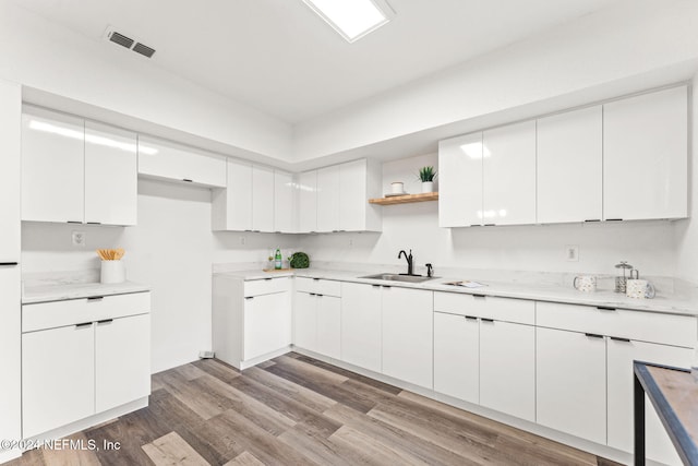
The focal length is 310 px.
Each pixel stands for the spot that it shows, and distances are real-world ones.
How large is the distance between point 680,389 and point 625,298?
1067mm

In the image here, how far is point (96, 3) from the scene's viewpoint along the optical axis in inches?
74.4

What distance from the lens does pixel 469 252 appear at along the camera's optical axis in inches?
119

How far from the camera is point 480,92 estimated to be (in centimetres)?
236

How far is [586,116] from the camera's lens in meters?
2.16

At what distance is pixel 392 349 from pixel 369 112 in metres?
2.27

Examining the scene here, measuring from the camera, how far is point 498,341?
224 centimetres

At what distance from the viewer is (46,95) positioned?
2074mm

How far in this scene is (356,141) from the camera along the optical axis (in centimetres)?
314

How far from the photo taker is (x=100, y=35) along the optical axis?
7.08 ft

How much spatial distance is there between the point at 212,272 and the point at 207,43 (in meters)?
2.33

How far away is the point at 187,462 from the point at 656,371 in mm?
2407

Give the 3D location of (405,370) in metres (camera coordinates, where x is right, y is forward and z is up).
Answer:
(0.50, 2.71, -1.21)

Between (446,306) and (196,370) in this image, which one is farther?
(196,370)

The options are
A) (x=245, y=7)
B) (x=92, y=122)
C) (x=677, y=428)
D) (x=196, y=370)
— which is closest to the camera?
(x=677, y=428)

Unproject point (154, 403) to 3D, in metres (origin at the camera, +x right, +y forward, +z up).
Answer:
(-1.57, 2.48, -1.37)

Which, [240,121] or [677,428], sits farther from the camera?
[240,121]

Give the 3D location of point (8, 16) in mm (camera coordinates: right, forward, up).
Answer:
(-2092, 1888, 1326)

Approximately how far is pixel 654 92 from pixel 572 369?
184cm

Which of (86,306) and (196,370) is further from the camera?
(196,370)

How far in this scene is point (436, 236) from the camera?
10.6 ft

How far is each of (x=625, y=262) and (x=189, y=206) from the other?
13.1 feet

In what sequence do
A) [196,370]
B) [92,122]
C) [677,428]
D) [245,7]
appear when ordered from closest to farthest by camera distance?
[677,428] < [245,7] < [92,122] < [196,370]
